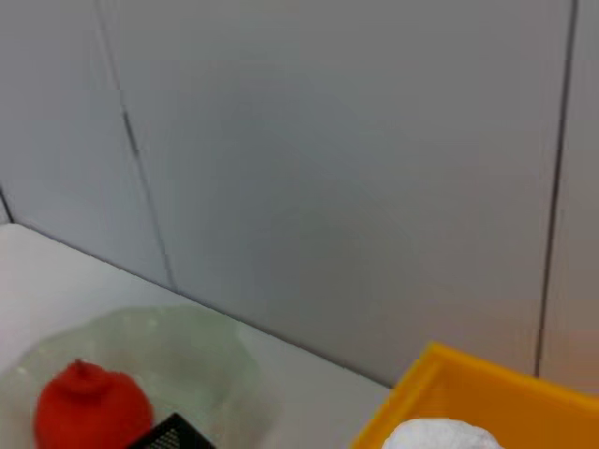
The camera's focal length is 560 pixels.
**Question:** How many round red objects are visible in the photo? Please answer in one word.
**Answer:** One

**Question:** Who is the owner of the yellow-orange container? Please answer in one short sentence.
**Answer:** The owner of the container cannot be determined from the photo.

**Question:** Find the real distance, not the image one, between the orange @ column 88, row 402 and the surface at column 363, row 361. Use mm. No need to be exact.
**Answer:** about 219 millimetres

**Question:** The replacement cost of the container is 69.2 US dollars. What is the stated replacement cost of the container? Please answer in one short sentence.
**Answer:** The stated replacement cost is 69.2 US dollars.

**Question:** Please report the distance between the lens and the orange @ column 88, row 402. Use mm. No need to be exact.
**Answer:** about 422 millimetres

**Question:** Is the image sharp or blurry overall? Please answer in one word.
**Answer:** Blurry

